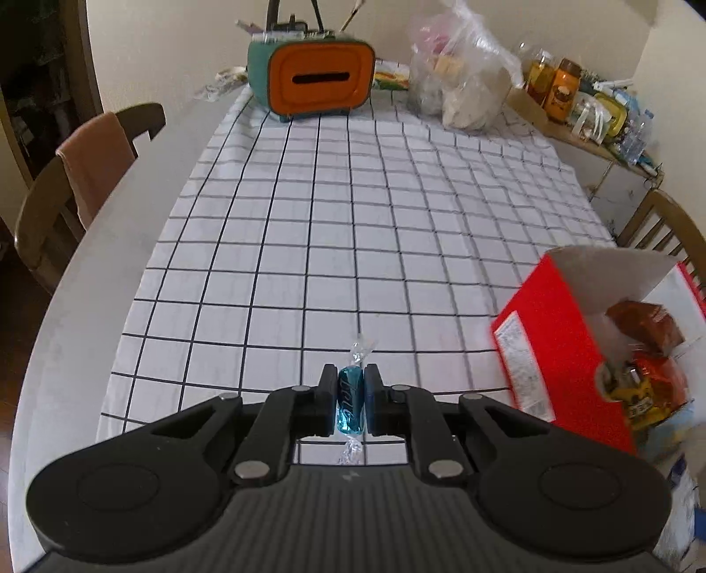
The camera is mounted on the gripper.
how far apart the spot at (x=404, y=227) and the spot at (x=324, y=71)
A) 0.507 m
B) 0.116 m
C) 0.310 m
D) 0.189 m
C)
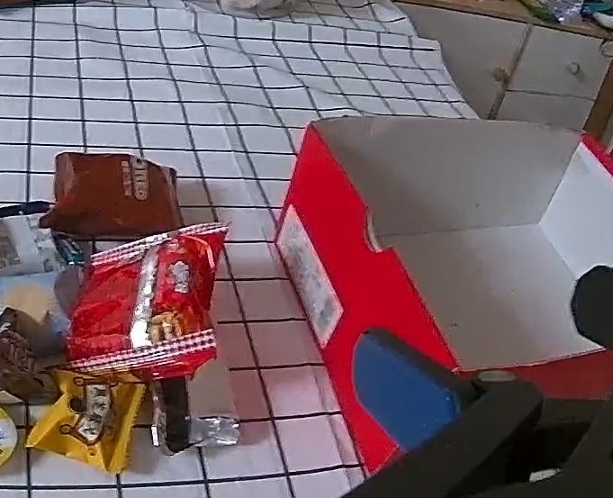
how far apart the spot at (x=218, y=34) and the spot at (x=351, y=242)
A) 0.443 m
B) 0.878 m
A)
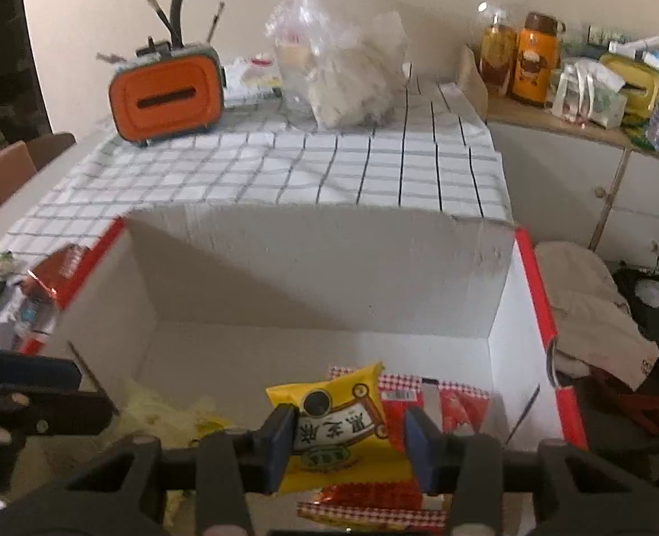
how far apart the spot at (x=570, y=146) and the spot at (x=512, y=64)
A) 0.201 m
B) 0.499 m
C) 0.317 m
A)
